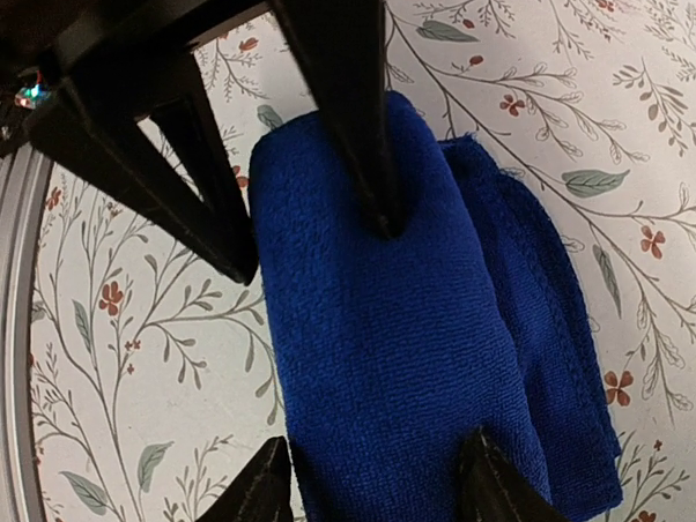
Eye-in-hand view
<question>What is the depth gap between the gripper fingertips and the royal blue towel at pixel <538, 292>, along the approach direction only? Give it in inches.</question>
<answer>1.8 inches.</answer>
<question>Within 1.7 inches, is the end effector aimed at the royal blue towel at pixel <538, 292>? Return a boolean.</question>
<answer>False</answer>
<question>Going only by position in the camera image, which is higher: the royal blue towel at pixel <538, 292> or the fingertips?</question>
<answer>The royal blue towel at pixel <538, 292>.</answer>
